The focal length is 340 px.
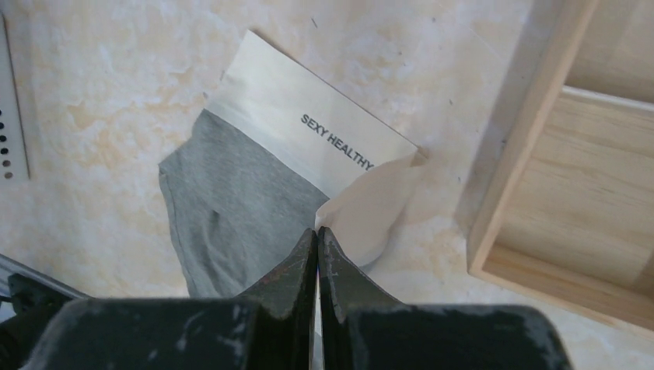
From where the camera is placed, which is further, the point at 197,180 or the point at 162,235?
the point at 162,235

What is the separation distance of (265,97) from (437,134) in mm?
138

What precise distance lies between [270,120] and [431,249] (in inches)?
6.53

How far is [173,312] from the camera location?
0.107 feet

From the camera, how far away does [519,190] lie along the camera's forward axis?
0.734ft

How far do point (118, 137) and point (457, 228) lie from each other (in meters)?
0.336

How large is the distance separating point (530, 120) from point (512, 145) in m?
0.026

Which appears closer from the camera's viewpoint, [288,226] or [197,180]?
[288,226]

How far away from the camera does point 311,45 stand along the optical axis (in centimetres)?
25.0

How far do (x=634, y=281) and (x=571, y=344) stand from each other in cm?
6.4

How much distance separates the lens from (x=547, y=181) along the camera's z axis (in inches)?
8.53

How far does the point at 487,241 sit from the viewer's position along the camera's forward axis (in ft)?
0.639

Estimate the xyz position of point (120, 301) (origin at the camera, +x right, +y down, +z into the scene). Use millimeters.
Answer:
(-21, 12, 33)

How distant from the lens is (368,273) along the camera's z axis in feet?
0.936

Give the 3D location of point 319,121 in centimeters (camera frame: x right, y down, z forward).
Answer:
(-0.6, -5.0, 26.4)

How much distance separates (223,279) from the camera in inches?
13.51

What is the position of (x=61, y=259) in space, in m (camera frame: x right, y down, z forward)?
(-0.354, 0.099, 0.443)

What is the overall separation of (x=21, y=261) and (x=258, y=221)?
42.1 centimetres

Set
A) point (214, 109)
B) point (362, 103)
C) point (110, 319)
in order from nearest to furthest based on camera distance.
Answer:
point (110, 319) < point (362, 103) < point (214, 109)

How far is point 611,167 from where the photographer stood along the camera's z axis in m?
0.203

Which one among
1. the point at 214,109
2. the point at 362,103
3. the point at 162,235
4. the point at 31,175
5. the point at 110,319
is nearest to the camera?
the point at 110,319

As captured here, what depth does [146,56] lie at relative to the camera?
0.999 feet

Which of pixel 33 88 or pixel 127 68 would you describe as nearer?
pixel 127 68
